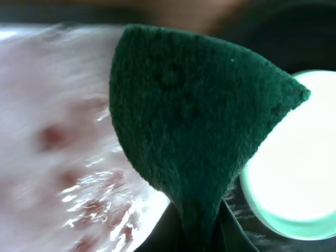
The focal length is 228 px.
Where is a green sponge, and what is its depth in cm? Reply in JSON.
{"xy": [190, 119], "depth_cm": 7.4}
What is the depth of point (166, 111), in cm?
7.5
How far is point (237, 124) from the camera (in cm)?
7.4
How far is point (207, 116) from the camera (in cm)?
7.3
